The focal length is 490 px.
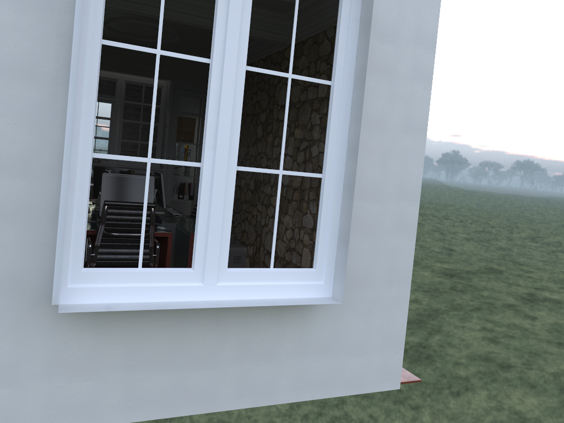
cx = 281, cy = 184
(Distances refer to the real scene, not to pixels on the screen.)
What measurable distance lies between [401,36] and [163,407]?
266 centimetres

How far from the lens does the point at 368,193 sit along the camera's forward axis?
3.15 metres

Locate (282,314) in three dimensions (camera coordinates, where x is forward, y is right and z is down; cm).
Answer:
(296, 1, 79)

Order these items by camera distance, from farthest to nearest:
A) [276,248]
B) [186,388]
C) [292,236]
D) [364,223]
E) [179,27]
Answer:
1. [179,27]
2. [276,248]
3. [292,236]
4. [364,223]
5. [186,388]

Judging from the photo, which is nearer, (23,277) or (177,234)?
(23,277)

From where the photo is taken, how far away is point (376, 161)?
3.15 metres

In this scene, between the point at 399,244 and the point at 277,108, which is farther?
the point at 277,108

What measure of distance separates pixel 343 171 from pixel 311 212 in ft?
5.97

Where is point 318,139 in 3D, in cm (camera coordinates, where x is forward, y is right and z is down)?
(468, 35, -43)

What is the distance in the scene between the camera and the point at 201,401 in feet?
9.14

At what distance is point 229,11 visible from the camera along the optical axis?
2549 mm

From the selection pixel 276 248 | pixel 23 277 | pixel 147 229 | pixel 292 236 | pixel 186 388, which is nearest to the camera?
pixel 23 277

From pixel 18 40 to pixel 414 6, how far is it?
7.67ft

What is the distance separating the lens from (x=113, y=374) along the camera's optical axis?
8.44ft

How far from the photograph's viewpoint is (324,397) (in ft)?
10.2

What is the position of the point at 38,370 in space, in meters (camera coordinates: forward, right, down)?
(2.42, -1.21, 0.93)

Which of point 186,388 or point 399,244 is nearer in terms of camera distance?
point 186,388

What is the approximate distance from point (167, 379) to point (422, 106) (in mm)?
2317

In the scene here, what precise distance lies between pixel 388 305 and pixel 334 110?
1.37 metres

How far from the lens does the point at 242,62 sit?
2612mm

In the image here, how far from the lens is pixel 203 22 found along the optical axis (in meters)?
4.91

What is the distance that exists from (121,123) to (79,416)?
6162 millimetres

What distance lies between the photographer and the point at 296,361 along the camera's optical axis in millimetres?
3020
